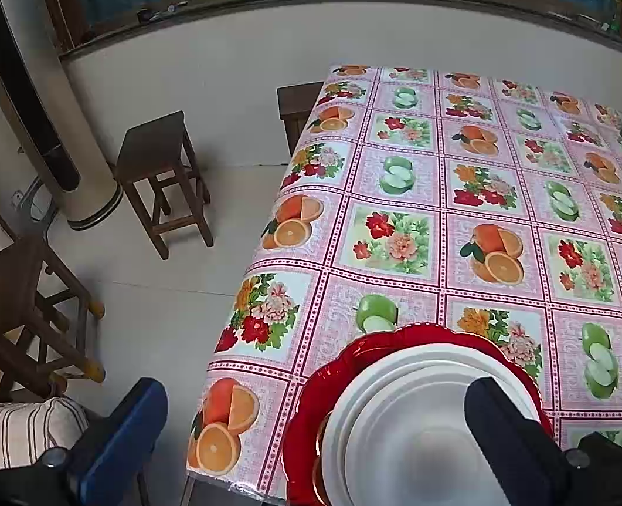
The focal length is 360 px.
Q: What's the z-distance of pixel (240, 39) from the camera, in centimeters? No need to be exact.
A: Approximately 125 centimeters.
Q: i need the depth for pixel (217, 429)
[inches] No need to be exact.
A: I'd say 11 inches.
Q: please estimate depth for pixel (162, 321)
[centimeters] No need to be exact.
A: 123 centimeters, roughly.
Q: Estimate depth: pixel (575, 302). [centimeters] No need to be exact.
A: 31 centimeters, roughly.
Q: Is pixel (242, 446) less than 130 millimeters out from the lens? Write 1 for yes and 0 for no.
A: 0
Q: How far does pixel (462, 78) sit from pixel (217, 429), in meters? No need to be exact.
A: approx 0.75 meters
